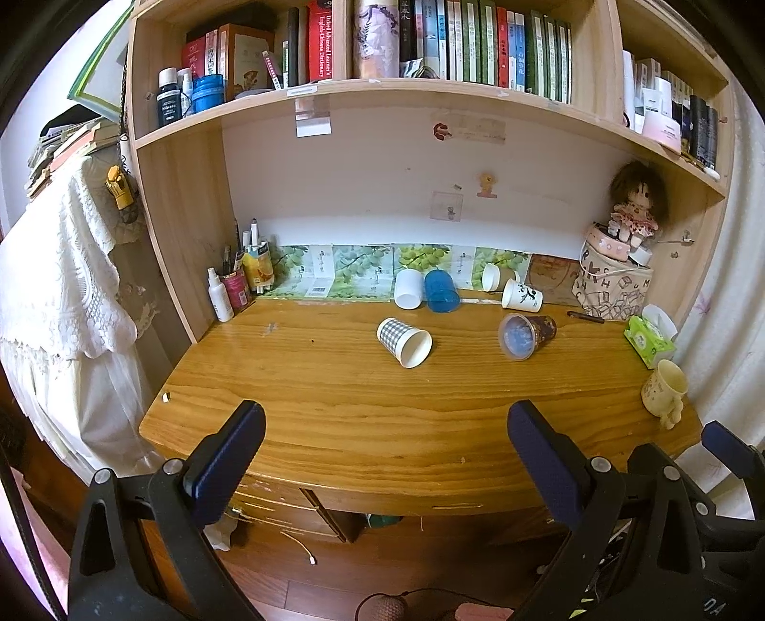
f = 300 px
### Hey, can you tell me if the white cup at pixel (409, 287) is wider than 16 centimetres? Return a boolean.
false

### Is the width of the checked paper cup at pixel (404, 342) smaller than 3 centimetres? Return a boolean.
false

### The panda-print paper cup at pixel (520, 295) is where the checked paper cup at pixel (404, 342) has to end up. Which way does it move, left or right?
right

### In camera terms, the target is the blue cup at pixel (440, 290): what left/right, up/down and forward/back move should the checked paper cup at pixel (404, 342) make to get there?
9.2 centimetres right, then 10.1 centimetres up, then 16.2 centimetres forward

